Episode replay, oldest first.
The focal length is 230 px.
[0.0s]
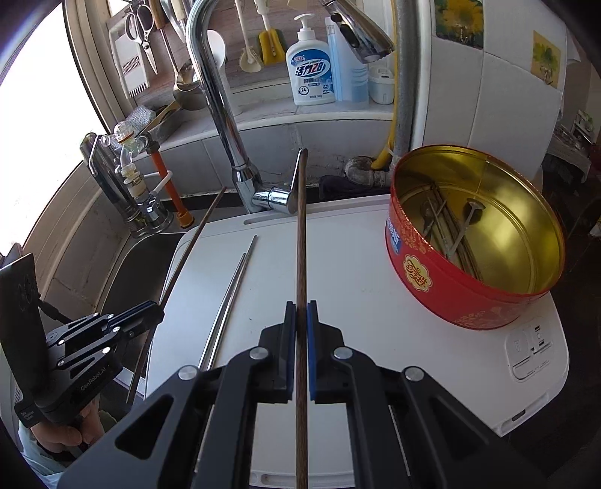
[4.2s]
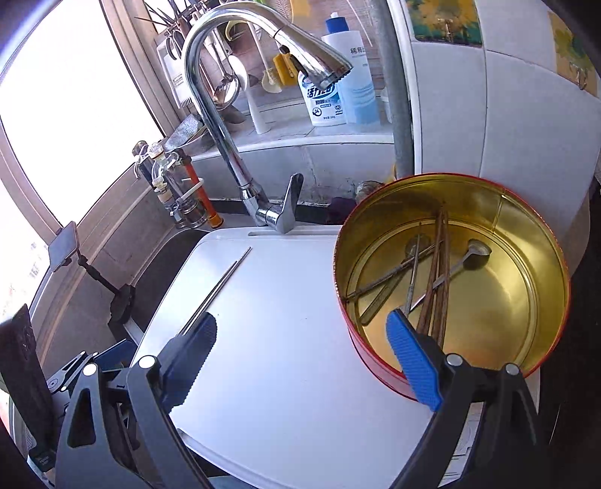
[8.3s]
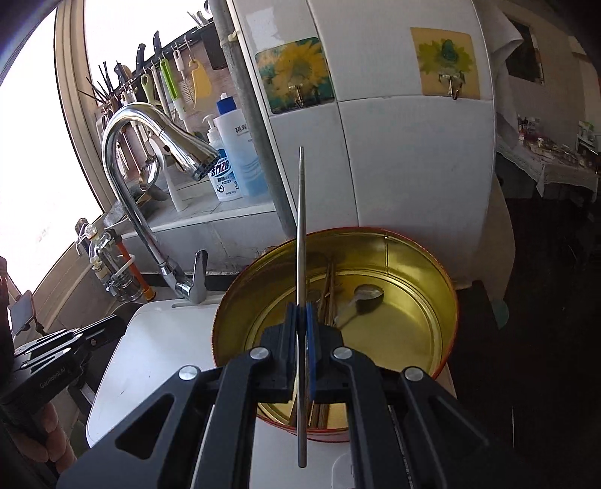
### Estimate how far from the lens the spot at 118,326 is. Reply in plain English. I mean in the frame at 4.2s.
It's roughly 43.4 cm from the lens.

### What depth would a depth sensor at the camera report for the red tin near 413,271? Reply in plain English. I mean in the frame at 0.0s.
Looks like 22.7 cm.

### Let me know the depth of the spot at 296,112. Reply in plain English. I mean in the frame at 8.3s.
It's about 23.6 cm away.

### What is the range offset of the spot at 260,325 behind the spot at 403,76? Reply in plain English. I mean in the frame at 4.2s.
The gap is 9.3 cm.

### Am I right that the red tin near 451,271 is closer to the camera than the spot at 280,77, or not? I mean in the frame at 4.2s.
Yes.

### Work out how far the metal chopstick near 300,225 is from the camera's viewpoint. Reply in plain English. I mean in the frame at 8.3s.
Depth: 14.7 cm.

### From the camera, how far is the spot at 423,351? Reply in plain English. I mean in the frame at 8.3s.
Roughly 22.7 cm from the viewpoint.

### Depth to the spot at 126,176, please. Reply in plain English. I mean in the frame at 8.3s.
The camera is 54.8 cm from the spot at 126,176.

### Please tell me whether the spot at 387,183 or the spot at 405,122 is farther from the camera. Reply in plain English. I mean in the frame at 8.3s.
The spot at 387,183 is further.

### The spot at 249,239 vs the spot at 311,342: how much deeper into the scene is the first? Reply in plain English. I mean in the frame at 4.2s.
Roughly 16.3 cm farther from the camera.

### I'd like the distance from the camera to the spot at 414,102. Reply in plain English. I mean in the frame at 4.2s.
The depth is 20.9 cm.

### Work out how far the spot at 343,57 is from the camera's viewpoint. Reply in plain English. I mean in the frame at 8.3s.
Depth: 18.2 cm.

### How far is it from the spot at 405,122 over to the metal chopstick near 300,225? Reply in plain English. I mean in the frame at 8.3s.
19.0 cm

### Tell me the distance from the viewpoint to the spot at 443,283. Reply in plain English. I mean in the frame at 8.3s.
Depth: 22.1 cm.

